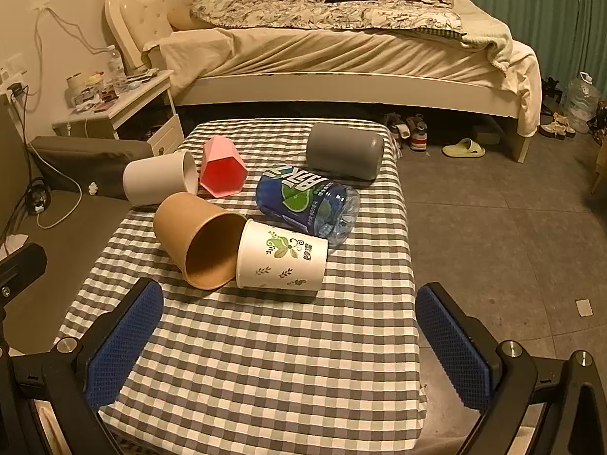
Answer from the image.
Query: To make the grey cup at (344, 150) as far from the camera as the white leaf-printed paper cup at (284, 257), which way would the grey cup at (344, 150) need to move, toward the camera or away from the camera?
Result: toward the camera
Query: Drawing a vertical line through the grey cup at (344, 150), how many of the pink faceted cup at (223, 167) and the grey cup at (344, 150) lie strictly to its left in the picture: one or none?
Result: one
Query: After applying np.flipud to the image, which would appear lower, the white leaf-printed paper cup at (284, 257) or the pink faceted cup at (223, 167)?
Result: the pink faceted cup
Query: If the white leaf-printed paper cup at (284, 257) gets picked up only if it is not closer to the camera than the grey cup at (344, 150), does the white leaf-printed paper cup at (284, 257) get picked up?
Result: no
